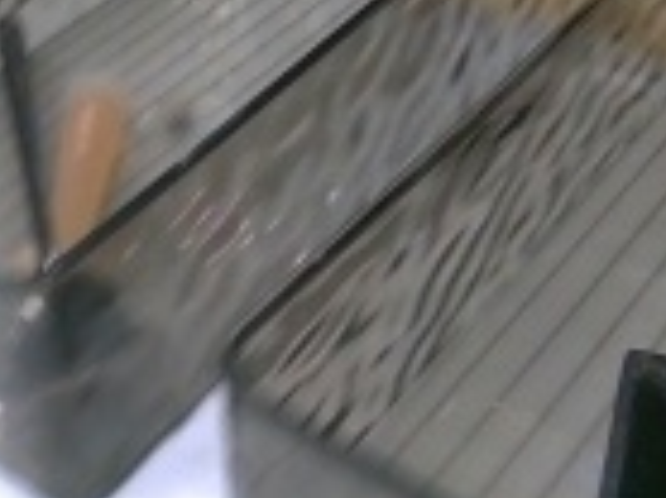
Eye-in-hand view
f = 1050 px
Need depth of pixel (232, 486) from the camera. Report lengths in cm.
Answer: about 18.5 centimeters
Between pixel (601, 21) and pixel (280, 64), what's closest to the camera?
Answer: pixel (601, 21)
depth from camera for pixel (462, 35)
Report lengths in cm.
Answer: about 29.6 centimeters
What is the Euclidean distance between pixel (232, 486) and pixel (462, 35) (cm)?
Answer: about 15.6 centimeters
